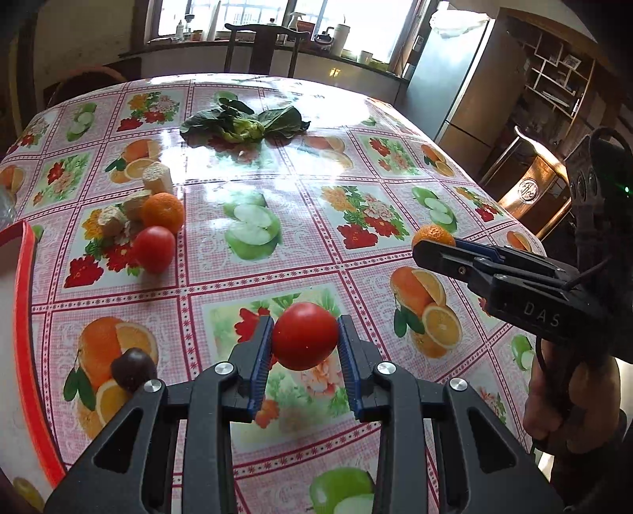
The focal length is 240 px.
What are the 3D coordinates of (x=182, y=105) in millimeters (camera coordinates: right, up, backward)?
(-186, 235, -284)

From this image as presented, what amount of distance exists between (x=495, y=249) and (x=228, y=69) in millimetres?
1443

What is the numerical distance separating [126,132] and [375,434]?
42.5cm

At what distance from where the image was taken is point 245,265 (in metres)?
0.179

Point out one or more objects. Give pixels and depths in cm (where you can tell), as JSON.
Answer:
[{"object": "red tomato", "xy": [305, 335], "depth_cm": 10.3}, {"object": "dark round fruit", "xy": [133, 369], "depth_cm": 9.6}, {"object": "leafy green vegetable", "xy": [245, 121], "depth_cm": 25.7}, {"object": "red-rimmed tray", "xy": [26, 285]}]

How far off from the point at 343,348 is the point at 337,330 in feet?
0.043

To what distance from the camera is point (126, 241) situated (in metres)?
0.162

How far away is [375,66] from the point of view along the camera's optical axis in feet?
4.033

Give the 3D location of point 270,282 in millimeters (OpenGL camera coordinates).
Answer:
(-24, -17, -175)

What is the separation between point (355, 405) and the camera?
0.226 feet

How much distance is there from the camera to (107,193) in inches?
7.31

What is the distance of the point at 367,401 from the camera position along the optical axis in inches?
2.64

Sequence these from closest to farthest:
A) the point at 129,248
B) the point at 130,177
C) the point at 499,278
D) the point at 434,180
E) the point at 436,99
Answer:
1. the point at 499,278
2. the point at 129,248
3. the point at 130,177
4. the point at 434,180
5. the point at 436,99

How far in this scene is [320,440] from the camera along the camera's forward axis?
0.114 metres

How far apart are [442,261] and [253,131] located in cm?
25.6

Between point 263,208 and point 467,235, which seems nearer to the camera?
point 263,208

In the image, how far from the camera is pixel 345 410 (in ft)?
0.423

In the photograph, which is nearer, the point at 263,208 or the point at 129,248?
the point at 129,248
